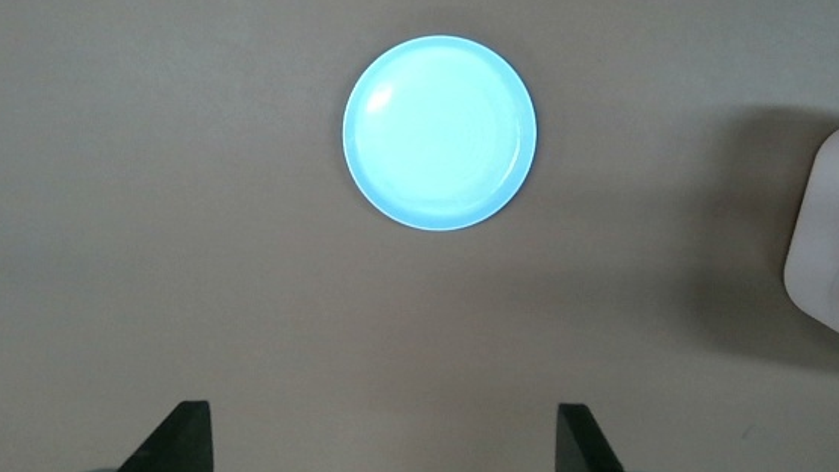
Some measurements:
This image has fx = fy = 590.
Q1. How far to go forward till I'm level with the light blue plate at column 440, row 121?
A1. 424 mm

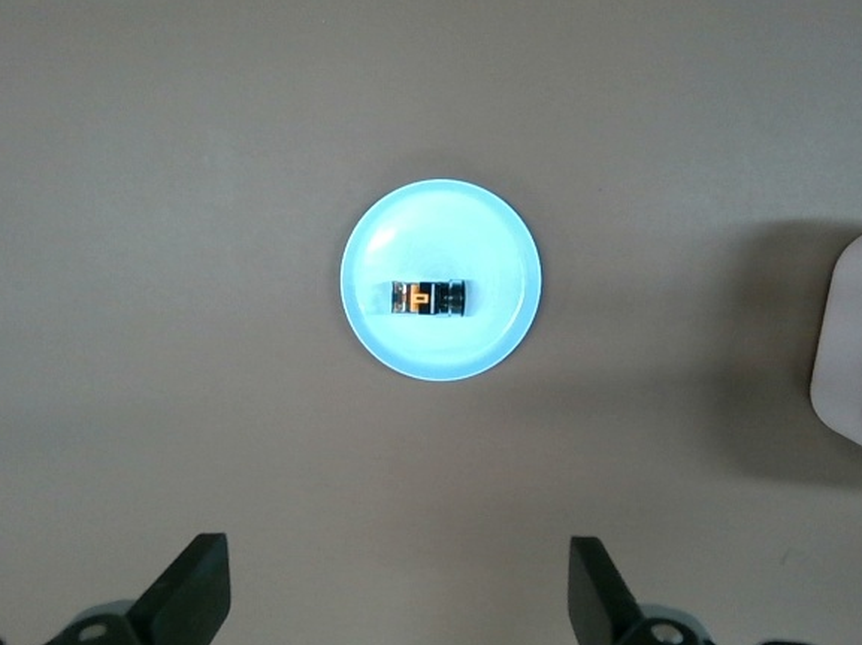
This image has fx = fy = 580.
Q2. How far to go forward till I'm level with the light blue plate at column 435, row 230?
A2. 394 mm

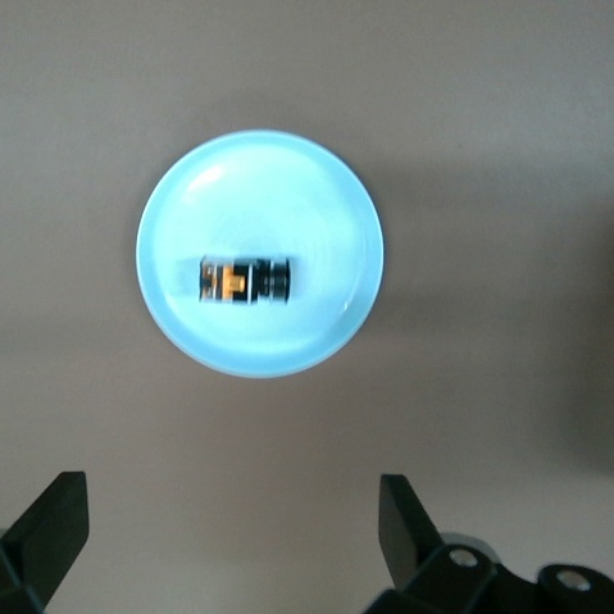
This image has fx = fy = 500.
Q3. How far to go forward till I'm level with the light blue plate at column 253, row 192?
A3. 223 mm

